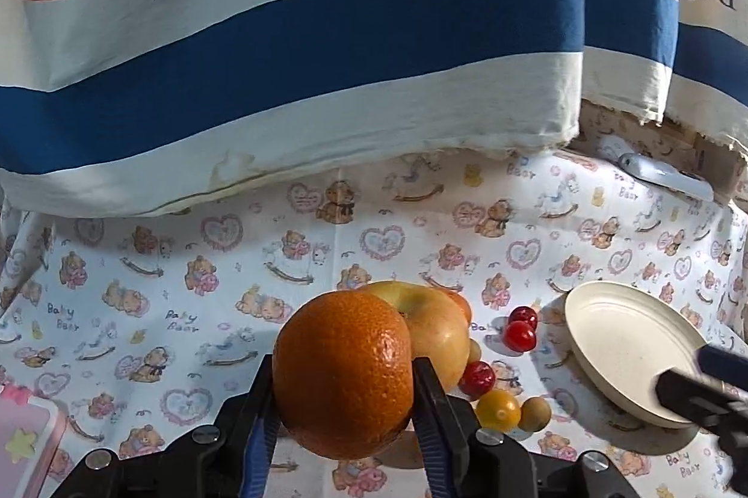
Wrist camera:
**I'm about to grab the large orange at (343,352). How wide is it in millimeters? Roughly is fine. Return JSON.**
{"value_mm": 37}

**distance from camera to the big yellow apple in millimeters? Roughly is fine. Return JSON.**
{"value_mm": 191}

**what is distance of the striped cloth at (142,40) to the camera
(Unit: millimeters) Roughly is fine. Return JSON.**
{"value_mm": 165}

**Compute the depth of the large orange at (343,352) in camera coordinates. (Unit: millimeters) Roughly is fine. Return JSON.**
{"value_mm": 89}

